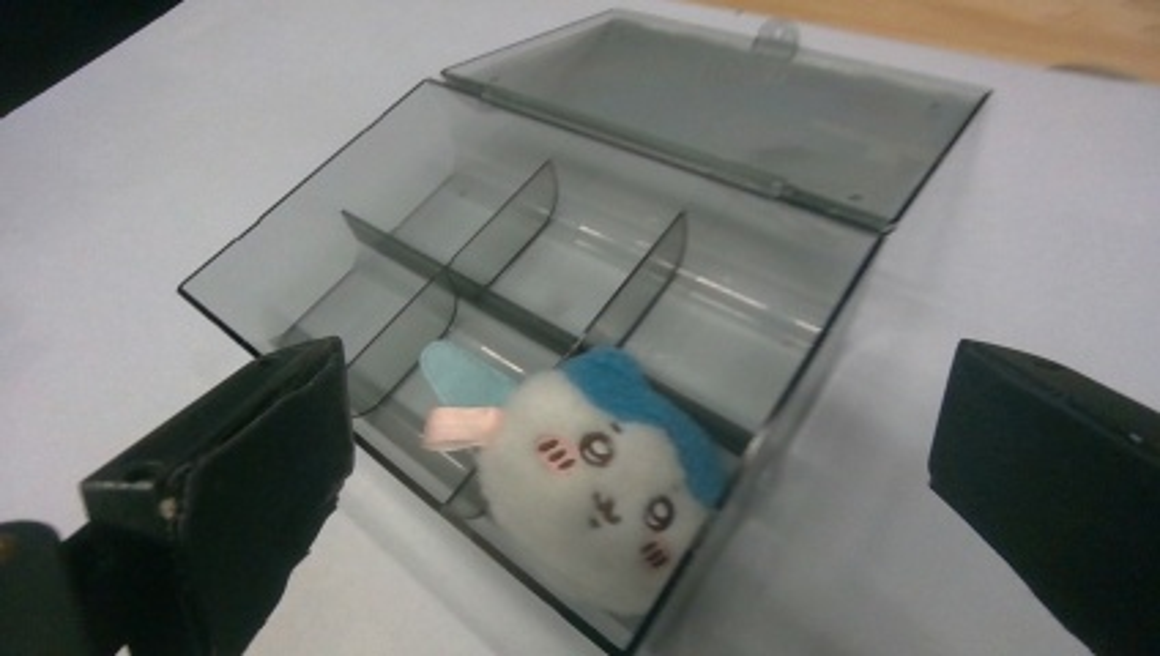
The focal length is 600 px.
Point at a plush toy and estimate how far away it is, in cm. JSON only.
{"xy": [603, 471], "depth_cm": 13.8}
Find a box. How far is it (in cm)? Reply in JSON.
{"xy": [534, 181], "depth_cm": 22.2}
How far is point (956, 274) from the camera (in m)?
0.196
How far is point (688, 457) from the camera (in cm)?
14.4
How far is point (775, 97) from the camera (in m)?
0.259
